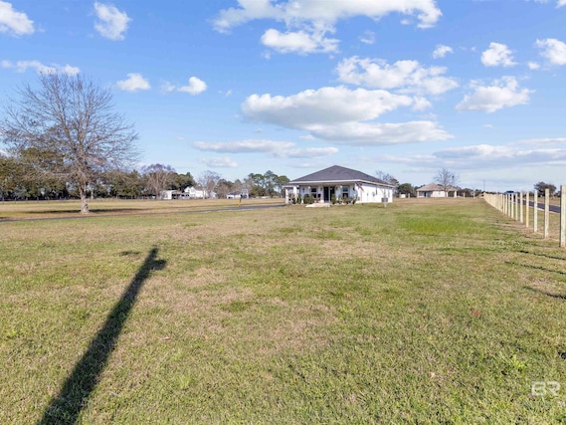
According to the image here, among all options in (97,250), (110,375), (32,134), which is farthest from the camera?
(32,134)

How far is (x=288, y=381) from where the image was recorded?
2588mm

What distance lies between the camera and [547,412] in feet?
7.23

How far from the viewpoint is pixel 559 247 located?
837 cm

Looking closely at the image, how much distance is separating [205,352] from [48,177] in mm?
26967

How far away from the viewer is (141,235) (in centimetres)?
1148

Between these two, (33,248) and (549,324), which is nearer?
(549,324)

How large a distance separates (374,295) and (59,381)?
3568mm

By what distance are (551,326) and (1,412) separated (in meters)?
4.70

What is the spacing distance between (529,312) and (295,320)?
263cm

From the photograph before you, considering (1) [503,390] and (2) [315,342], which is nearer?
(1) [503,390]

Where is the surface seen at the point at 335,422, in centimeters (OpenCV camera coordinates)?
(33, 130, 215)

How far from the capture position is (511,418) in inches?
85.5

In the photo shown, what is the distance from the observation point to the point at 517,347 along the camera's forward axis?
3052 millimetres

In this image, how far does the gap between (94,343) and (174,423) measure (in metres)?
1.57

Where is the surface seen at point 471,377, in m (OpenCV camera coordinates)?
(1.41, 1.24, 2.61)

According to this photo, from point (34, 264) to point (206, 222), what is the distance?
402 inches

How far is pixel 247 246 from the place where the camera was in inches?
358

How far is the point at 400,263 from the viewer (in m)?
6.69

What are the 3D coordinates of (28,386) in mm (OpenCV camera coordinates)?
(-1883, 1289, 2539)

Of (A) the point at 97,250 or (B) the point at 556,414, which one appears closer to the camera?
(B) the point at 556,414

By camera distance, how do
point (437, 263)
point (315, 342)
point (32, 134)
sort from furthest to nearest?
point (32, 134), point (437, 263), point (315, 342)

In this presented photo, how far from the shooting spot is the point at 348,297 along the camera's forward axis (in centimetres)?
459
